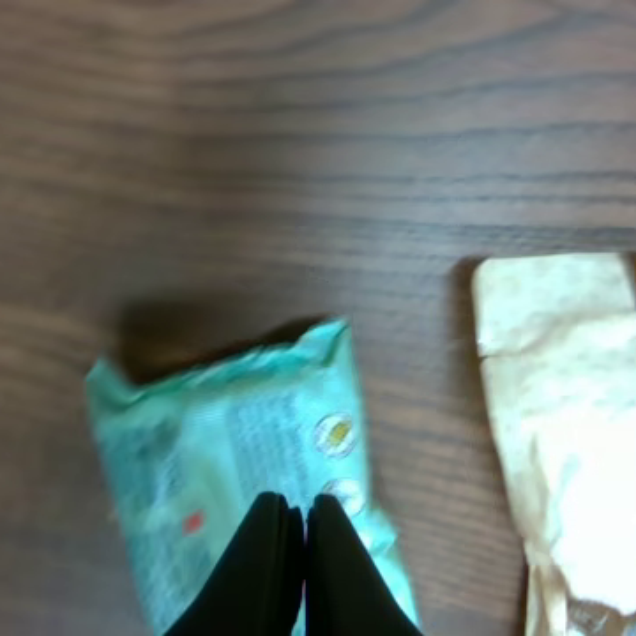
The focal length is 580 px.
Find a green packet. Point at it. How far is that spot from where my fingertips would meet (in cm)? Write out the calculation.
Where the fingertips would meet: at (290, 522), depth ≈ 9.5 cm
Green packet: at (246, 426), depth ≈ 15.1 cm
Forward = object depth − fingertip depth = 15.1 − 9.5 = 5.6 cm
Right of the fingertips ≈ -1.2 cm
Down from the fingertips ≈ -0.5 cm
Total distance = √(forward² + right² + down²) = √(5.6² + (-1.2)² + (-0.5)²) = 5.7 cm
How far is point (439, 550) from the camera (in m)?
0.189
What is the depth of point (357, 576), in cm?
6.6
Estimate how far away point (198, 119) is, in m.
0.171
